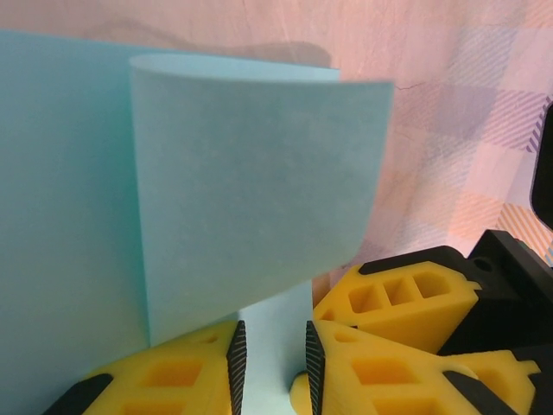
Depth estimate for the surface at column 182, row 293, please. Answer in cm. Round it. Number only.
7
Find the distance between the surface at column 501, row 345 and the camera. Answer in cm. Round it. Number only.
12
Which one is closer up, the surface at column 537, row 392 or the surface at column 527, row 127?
surface at column 537, row 392
